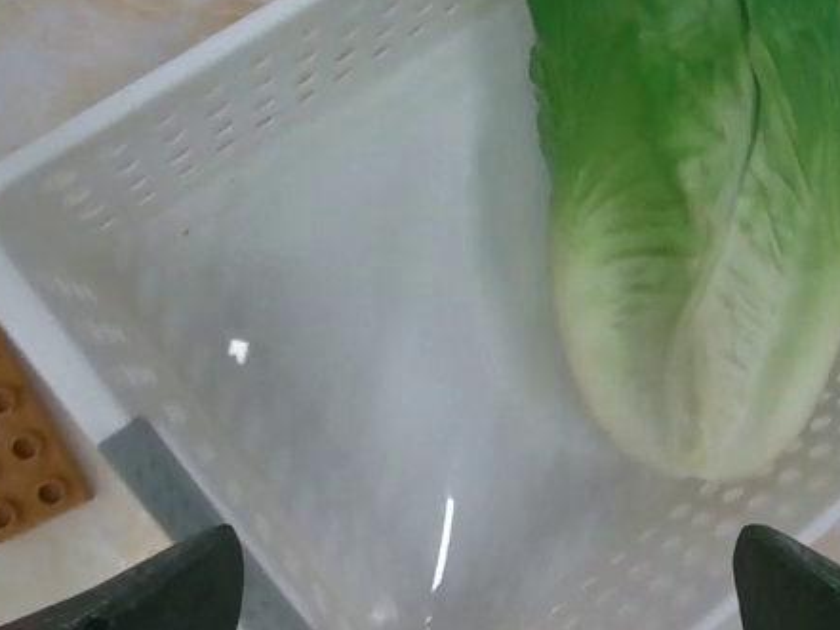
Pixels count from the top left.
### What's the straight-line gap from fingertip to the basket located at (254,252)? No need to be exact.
7 in.

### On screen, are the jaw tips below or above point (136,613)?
Above.

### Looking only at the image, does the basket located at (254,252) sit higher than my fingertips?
Yes.

